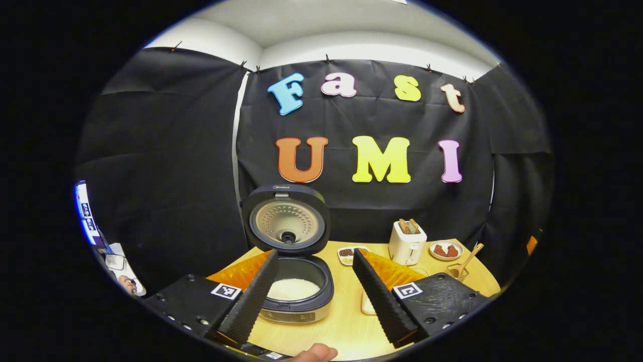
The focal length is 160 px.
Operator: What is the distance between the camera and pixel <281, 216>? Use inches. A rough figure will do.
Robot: around 16 in
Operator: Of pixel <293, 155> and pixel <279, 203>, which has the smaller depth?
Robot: pixel <279, 203>
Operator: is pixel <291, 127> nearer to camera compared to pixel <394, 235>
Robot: no
